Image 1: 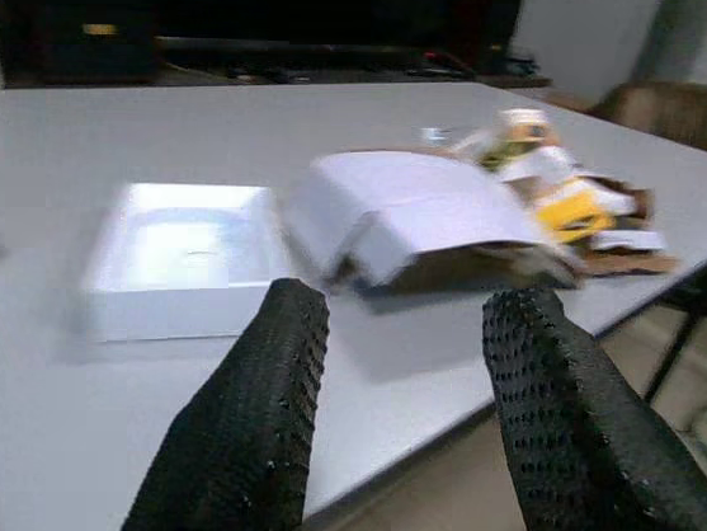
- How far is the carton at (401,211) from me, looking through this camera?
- 303 millimeters
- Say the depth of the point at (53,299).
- 295 millimeters
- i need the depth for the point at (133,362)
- 259 millimeters
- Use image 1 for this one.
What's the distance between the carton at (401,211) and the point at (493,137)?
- 249 millimeters
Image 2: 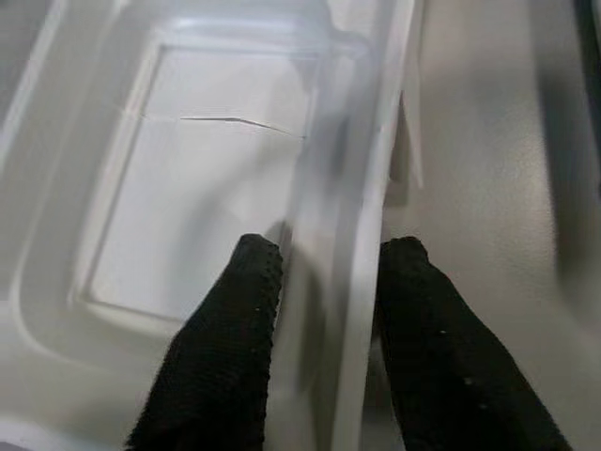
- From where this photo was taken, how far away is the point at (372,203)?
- 85 millimeters
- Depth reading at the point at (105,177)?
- 137 millimeters
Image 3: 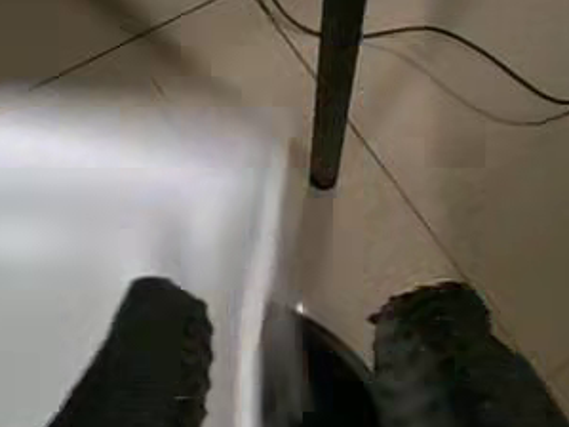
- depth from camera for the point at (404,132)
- 808 millimeters
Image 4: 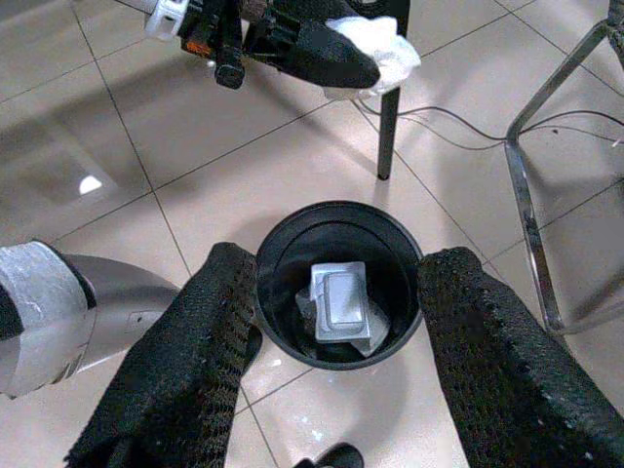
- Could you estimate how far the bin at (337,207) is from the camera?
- 602 millimeters
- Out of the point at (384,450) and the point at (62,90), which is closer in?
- the point at (384,450)
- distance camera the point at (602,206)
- 805 millimeters
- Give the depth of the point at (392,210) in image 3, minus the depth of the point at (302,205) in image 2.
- 654 millimeters
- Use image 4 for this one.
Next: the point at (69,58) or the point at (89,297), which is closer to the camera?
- the point at (89,297)
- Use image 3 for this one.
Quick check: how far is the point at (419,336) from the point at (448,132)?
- 748 millimeters
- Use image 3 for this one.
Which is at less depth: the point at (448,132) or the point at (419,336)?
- the point at (419,336)
